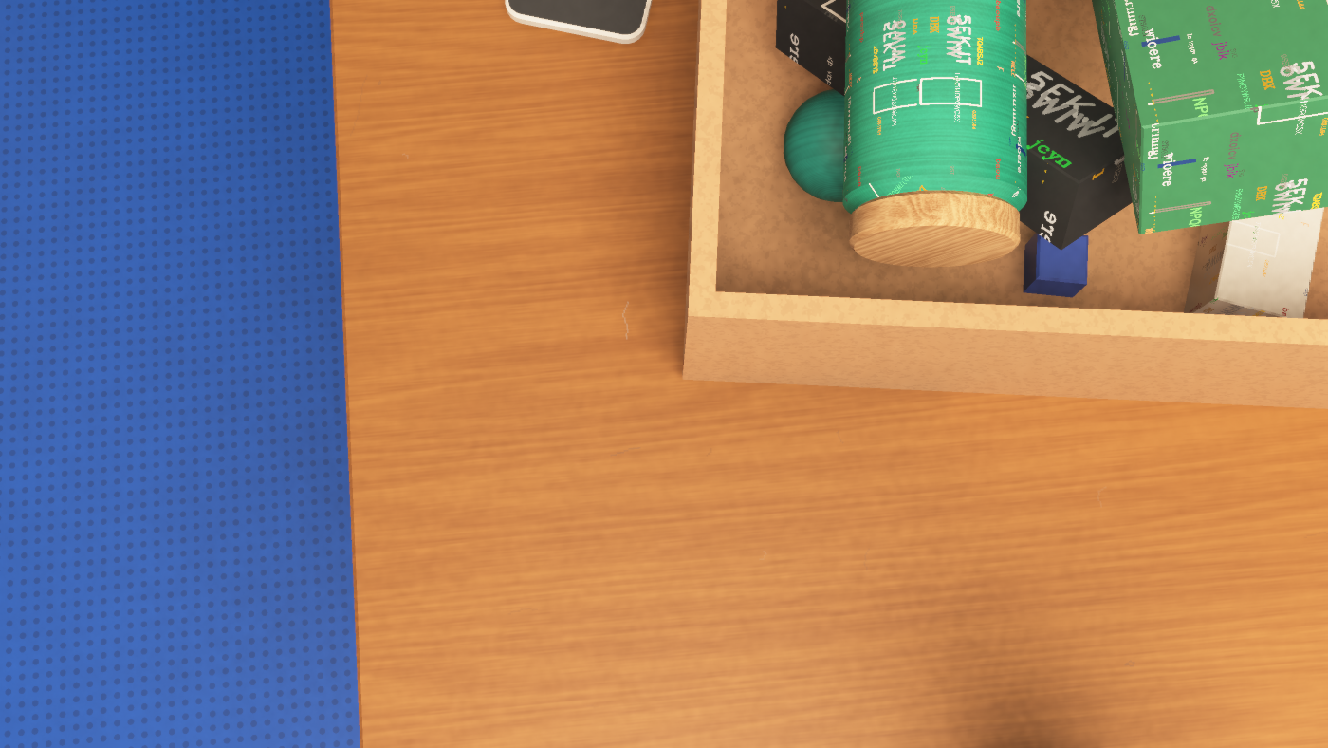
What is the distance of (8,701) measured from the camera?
126.3cm

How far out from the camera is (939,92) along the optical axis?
1.760 feet

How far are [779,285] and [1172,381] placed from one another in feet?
0.648

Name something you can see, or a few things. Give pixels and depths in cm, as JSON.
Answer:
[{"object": "jar", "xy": [935, 129], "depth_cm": 53.4}]

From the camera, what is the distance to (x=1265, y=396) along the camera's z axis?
2.133 feet

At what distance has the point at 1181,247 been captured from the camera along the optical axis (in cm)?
68.7

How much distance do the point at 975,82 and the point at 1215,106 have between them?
97mm

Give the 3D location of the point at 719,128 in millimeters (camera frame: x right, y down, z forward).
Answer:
(24, -107, 575)

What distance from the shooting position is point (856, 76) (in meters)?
0.564

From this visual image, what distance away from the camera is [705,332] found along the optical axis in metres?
0.581

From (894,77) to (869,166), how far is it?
3.8 centimetres

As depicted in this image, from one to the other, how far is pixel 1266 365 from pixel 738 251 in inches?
10.16

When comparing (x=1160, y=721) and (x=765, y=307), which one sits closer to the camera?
(x=765, y=307)

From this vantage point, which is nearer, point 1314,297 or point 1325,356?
point 1325,356

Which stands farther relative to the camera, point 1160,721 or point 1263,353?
point 1160,721

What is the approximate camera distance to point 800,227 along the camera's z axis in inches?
27.11

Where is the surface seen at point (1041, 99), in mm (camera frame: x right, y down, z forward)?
(167, -121, 580)

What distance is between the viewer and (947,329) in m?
0.558
